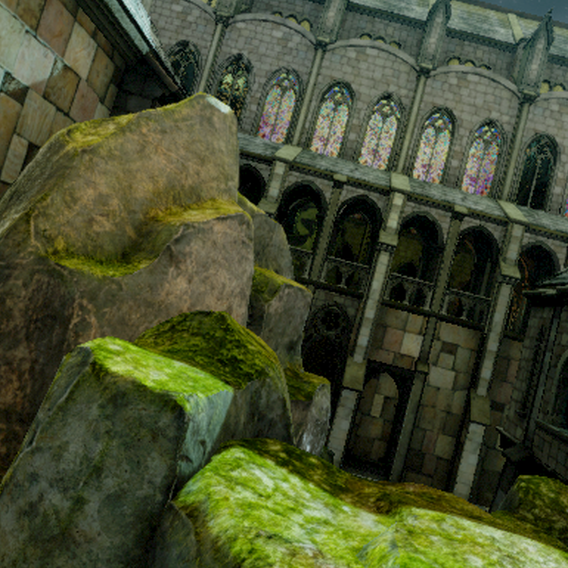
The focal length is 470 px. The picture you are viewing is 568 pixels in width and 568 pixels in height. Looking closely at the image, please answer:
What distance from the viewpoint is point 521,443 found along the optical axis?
1221cm

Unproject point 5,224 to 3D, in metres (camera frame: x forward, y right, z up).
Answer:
(4.69, -2.59, 0.57)

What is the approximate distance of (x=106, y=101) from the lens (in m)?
8.16

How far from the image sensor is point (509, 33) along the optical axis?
30776mm

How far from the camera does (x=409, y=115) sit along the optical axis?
84.1ft

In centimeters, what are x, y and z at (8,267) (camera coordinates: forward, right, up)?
(428, -233, 15)

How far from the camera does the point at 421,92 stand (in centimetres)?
2546

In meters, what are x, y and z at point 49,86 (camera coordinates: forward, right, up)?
(6.71, -3.18, 2.74)

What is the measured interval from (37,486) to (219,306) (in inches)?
128

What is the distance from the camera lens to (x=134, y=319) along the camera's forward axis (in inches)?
181

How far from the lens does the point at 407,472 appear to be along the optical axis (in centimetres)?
2228

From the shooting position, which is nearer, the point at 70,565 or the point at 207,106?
the point at 70,565

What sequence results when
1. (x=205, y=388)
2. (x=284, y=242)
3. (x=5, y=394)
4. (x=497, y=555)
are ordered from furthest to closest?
(x=284, y=242)
(x=5, y=394)
(x=205, y=388)
(x=497, y=555)

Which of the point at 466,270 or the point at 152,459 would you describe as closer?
the point at 152,459

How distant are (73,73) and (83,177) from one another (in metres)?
3.13

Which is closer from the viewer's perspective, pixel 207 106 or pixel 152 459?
pixel 152 459

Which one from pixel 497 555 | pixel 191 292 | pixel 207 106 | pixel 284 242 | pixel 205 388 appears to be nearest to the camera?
pixel 497 555

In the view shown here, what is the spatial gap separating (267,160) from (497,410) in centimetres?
1657

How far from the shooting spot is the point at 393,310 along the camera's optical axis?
2258 cm

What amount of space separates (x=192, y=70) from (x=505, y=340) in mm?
32353

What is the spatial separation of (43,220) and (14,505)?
2759 mm

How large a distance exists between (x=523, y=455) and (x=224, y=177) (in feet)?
33.8

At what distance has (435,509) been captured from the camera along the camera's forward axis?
8.79ft
